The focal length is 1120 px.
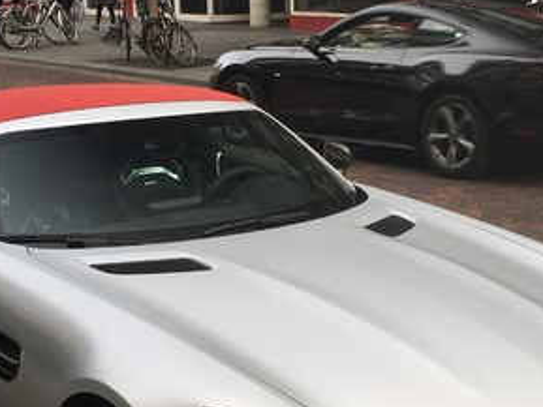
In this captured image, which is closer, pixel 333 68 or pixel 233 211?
pixel 233 211

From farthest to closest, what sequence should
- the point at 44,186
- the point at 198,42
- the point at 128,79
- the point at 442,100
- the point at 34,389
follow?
the point at 198,42 > the point at 128,79 > the point at 442,100 > the point at 44,186 > the point at 34,389

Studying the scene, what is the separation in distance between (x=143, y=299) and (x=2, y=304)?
0.53 metres

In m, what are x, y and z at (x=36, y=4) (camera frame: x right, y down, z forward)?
(-5.01, -4.25, 24.19)

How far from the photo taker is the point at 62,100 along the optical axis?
14.9ft

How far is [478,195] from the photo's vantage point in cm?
927

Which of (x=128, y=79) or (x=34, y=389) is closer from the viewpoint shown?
(x=34, y=389)

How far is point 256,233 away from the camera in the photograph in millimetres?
3960

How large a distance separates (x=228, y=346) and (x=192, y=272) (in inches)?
21.1

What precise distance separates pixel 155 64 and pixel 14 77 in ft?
8.03

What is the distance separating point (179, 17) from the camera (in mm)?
29873

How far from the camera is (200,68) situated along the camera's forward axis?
19.1 m

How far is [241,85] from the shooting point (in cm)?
1202

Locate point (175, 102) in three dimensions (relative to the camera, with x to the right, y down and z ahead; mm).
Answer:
(-391, -414, 4606)

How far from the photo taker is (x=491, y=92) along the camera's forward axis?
31.6 feet

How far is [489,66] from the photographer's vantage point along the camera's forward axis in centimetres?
968

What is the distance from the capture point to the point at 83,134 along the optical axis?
426cm

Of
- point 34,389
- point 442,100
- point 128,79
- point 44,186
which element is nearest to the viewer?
point 34,389

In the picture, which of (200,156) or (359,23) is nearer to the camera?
(200,156)

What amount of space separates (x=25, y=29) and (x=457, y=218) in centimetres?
2058

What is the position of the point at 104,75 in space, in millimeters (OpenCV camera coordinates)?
(-2797, -2139, 18921)

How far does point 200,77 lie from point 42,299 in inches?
568

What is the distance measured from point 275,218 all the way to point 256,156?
45cm
